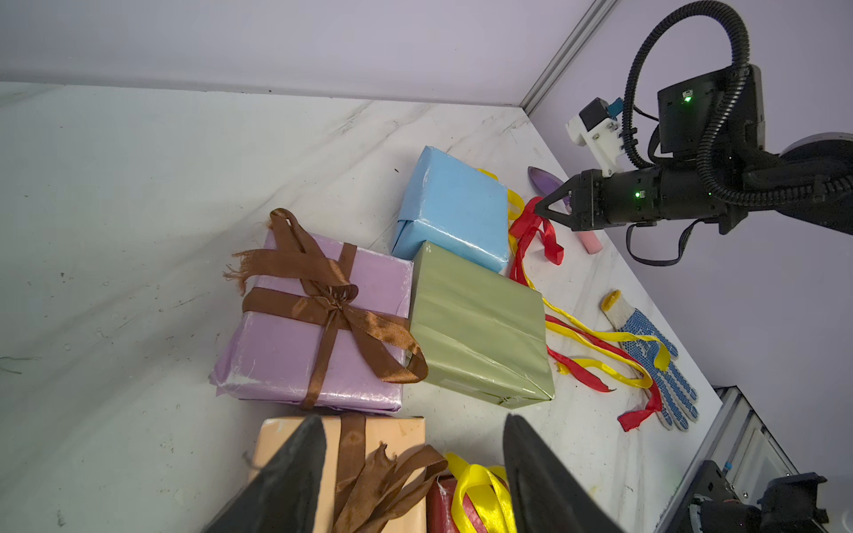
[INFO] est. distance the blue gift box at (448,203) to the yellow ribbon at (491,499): 11 in.
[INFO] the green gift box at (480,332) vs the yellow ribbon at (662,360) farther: The yellow ribbon.
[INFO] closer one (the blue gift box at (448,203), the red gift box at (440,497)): The red gift box.
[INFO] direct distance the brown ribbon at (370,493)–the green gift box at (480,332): 7 in.
